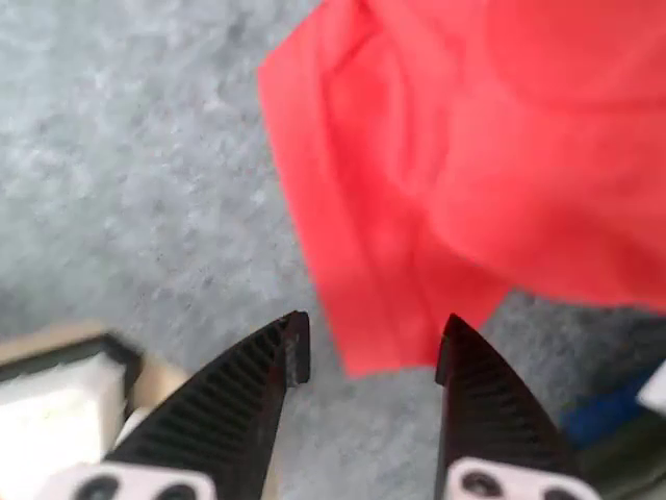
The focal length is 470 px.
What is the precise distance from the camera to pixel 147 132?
0.405ft

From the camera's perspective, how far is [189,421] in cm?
8.9

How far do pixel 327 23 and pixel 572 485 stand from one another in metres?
0.104

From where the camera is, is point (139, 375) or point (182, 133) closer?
point (182, 133)

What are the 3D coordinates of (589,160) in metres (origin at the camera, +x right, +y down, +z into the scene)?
(0.068, -0.022, 0.123)

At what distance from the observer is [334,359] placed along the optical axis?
15.5 cm

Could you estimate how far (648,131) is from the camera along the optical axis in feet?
0.393

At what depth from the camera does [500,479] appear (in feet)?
0.240

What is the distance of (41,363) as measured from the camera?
15.6 centimetres

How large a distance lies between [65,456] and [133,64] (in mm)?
126

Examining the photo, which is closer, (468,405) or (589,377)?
(468,405)

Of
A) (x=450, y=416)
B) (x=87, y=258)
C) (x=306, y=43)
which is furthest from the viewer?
(x=87, y=258)

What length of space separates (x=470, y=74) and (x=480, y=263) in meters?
0.052

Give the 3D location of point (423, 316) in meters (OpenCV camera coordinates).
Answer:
(0.029, 0.022, 0.146)

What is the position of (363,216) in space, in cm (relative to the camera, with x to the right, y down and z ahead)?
(1.0, -0.9, 13.4)

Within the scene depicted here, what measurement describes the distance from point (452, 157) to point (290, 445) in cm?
11.5

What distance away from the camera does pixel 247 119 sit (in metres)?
0.123

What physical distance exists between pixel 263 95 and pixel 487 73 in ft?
0.184

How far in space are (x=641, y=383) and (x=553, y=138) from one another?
88mm

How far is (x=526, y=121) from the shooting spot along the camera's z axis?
121 mm

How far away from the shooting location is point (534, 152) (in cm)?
12.4

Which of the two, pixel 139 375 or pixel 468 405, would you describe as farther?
pixel 139 375

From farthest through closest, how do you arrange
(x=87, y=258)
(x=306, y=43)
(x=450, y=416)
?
1. (x=87, y=258)
2. (x=306, y=43)
3. (x=450, y=416)
